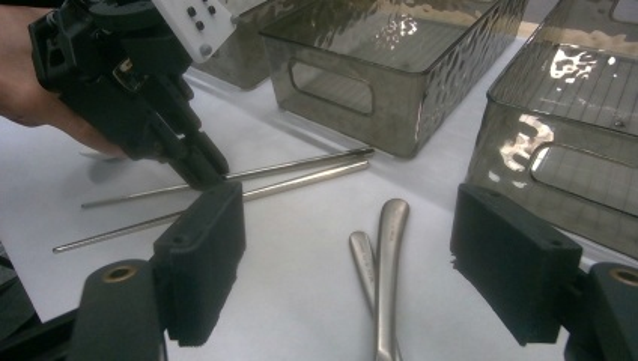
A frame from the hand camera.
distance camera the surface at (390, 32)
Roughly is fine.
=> about 416 mm
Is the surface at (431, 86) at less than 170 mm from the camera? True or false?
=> false
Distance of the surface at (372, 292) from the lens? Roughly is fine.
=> about 189 mm
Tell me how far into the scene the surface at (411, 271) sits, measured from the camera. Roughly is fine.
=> about 198 mm
